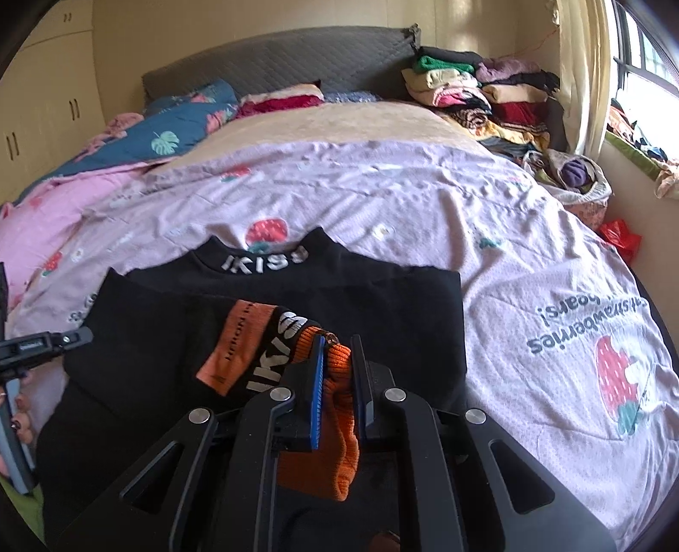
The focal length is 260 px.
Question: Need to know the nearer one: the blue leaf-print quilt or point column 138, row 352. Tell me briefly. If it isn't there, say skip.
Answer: Point column 138, row 352 is in front.

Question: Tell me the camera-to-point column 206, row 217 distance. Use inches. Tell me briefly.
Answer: Close to 14.3 in.

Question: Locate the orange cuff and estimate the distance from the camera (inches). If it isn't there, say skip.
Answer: column 334, row 425, 3.7 in

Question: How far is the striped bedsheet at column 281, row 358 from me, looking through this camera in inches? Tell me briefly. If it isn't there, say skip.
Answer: skip

